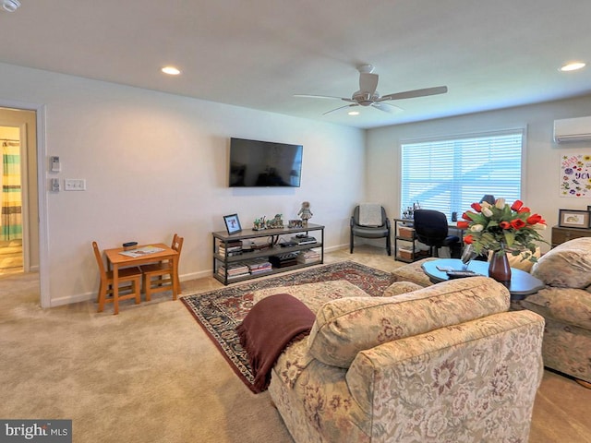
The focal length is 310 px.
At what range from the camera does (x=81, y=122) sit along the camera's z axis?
3.27m

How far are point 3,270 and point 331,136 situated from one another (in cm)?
538

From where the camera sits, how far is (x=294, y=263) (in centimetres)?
475

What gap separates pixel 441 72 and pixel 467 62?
0.90ft

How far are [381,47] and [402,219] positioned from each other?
3.58 m

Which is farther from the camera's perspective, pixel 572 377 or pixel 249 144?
pixel 249 144

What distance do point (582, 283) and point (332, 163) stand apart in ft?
13.4

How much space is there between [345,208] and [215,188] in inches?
106

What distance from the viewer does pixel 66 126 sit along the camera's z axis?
3188 millimetres

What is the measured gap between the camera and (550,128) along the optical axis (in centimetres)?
410

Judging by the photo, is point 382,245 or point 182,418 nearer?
point 182,418

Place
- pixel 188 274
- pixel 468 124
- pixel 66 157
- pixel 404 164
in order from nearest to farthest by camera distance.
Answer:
1. pixel 66 157
2. pixel 188 274
3. pixel 468 124
4. pixel 404 164

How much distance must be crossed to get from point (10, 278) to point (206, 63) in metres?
3.89

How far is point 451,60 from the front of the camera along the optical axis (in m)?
2.75

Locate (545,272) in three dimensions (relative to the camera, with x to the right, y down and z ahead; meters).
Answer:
(1.76, 0.36, 2.22)

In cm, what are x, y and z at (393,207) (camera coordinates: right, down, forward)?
(186, -27, 596)

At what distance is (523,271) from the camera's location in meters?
2.52

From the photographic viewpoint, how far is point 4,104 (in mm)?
2912

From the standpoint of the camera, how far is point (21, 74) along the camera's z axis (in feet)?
9.70

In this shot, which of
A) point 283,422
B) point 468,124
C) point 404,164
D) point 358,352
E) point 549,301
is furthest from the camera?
point 404,164

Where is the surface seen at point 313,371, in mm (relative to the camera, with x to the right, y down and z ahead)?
(68, 570, 1195)

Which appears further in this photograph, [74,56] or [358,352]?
[74,56]

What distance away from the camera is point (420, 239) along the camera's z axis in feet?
15.7
